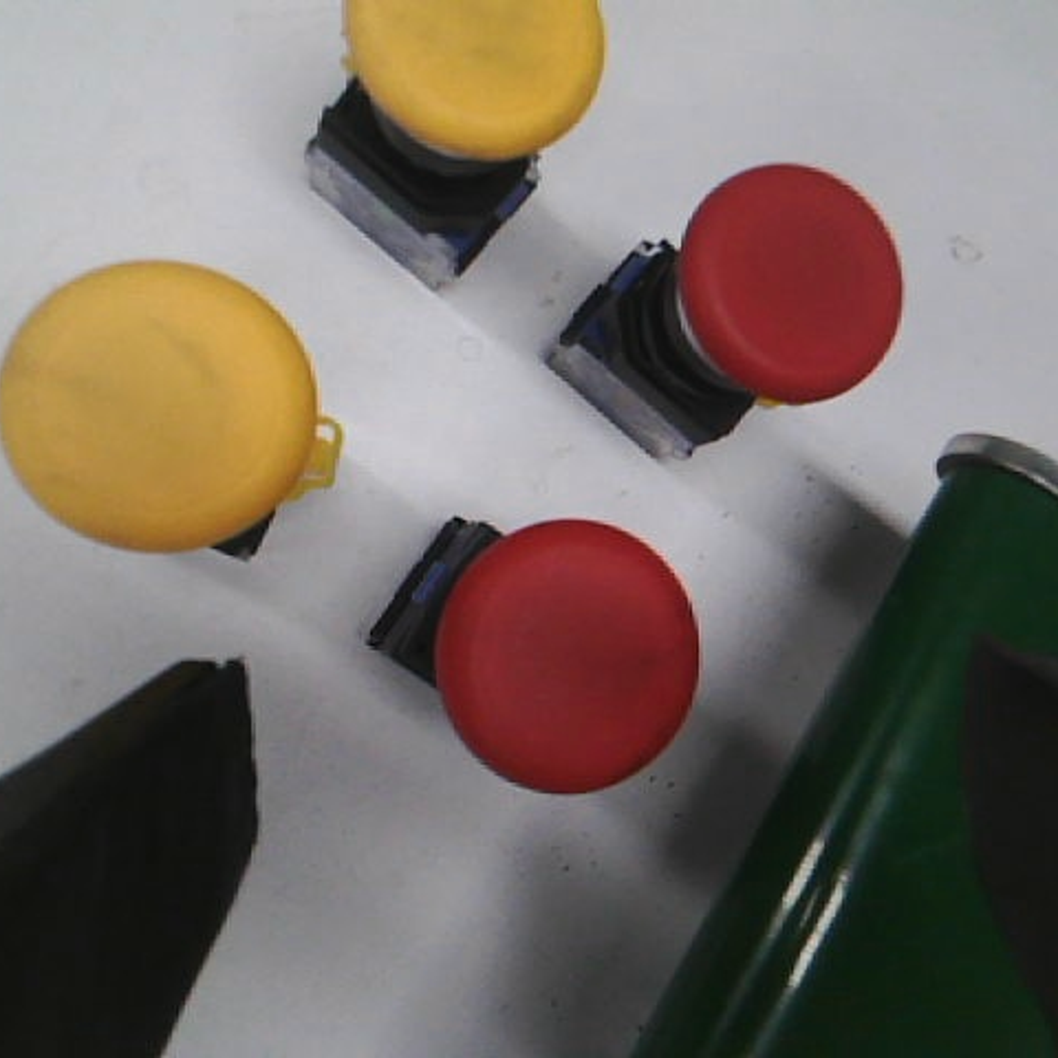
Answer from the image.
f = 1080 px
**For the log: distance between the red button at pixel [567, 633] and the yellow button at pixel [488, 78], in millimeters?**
My estimate is 81 millimeters.

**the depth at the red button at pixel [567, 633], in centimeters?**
Looks like 15.3 centimeters.

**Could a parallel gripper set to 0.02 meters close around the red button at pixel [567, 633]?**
no

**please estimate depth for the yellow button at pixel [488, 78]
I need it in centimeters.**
About 15.7 centimeters from the camera.

